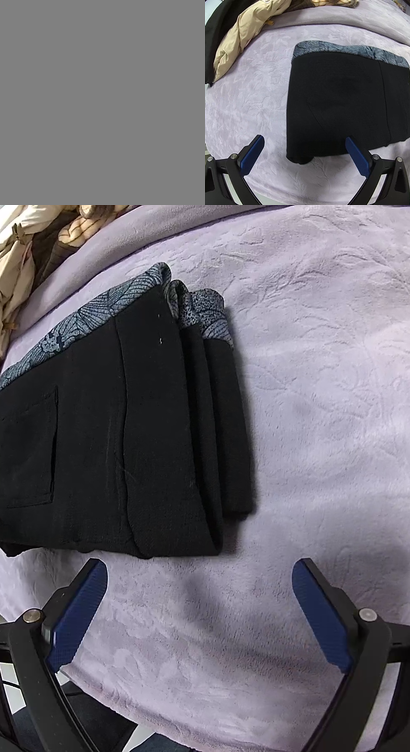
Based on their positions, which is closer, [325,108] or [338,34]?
[325,108]

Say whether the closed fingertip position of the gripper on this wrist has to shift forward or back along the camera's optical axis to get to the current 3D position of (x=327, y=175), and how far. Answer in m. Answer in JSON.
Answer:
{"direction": "forward", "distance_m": 0.037}

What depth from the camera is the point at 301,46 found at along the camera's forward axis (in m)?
0.155

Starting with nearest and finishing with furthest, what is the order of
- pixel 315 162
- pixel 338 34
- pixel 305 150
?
pixel 305 150
pixel 315 162
pixel 338 34

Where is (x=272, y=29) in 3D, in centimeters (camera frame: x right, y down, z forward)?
(-11.8, -25.9, 25.5)

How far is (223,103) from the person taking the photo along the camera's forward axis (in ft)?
0.806

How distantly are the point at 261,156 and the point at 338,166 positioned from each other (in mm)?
186

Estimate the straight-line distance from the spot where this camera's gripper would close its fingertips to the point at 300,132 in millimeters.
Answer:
6

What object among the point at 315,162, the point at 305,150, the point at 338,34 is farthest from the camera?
the point at 338,34

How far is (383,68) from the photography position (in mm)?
137

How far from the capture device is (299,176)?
0.571 ft

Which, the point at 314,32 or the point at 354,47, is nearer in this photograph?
the point at 354,47

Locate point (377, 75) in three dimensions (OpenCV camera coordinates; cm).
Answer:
(12.7, -5.0, 13.7)

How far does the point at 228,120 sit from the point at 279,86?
211mm

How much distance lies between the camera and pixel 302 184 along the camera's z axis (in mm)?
168

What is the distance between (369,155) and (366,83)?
117 millimetres

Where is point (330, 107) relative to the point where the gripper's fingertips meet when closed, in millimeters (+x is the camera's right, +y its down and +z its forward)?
(38, -34, 8)

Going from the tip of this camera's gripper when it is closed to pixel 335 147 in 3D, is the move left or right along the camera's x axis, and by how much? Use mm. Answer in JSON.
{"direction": "right", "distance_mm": 45}

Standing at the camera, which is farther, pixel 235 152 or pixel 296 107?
pixel 235 152

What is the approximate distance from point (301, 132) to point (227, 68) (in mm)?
344

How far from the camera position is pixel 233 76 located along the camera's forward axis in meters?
0.256

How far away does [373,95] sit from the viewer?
0.137 metres

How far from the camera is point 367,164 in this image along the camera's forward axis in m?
0.055

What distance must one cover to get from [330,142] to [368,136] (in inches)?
2.52

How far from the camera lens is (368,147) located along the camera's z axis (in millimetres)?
121

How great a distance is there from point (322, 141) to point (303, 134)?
28mm

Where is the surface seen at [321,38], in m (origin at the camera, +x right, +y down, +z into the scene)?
(0.039, -0.174, 0.224)
